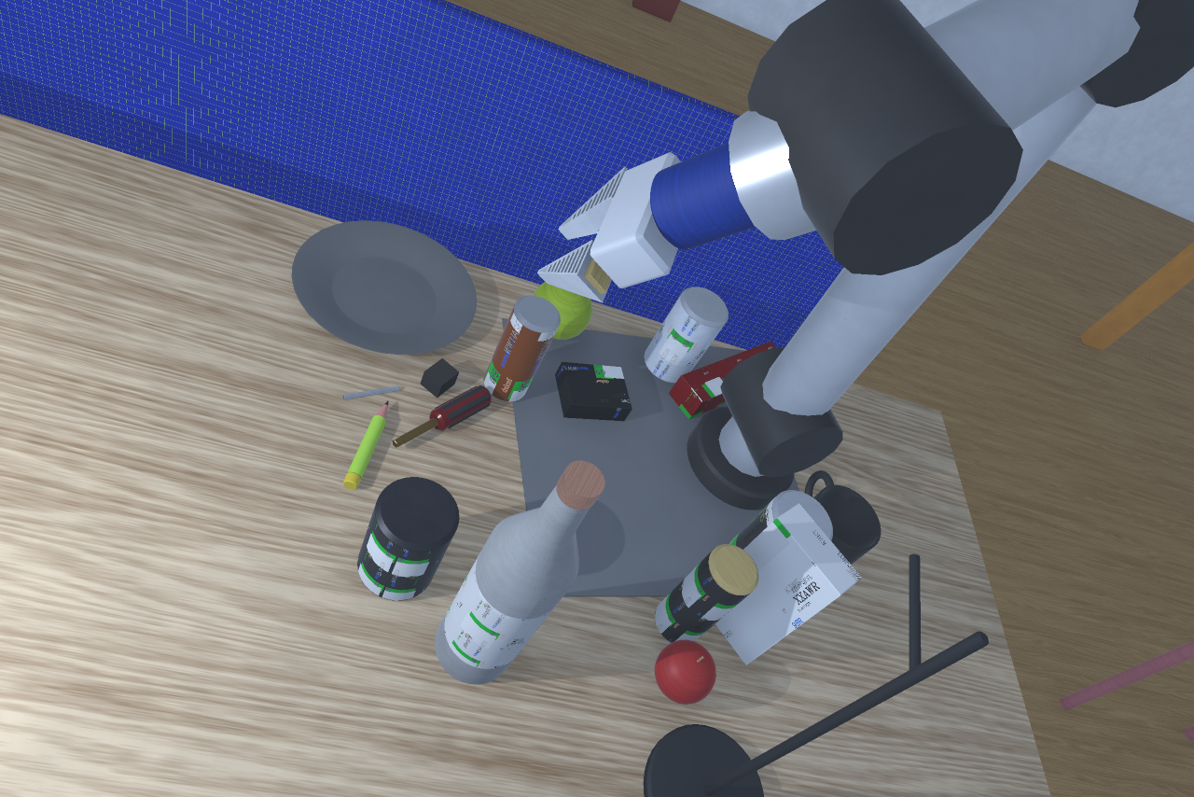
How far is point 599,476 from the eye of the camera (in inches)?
22.83

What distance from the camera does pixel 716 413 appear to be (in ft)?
3.44

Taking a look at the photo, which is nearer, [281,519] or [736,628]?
[281,519]

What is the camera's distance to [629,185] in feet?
1.89

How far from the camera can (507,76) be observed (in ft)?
3.93

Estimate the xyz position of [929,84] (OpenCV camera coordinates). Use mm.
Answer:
(163, -154, 408)

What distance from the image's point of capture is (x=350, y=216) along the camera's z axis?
140.2 centimetres

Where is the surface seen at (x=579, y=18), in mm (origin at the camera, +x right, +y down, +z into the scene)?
(-65, -1436, 3144)

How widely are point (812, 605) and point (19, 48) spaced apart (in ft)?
4.32

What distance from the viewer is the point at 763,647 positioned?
0.85 m

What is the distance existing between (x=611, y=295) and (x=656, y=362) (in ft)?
1.48

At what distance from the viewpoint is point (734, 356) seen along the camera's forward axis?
3.680ft

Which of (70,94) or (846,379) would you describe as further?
(70,94)

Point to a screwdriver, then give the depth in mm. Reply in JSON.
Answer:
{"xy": [451, 412], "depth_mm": 913}

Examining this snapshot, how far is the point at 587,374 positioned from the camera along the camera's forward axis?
1018mm

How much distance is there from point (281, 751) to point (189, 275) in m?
0.53

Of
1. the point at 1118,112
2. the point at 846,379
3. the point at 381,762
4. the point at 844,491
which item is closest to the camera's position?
the point at 381,762

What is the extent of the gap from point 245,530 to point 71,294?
32.6 centimetres
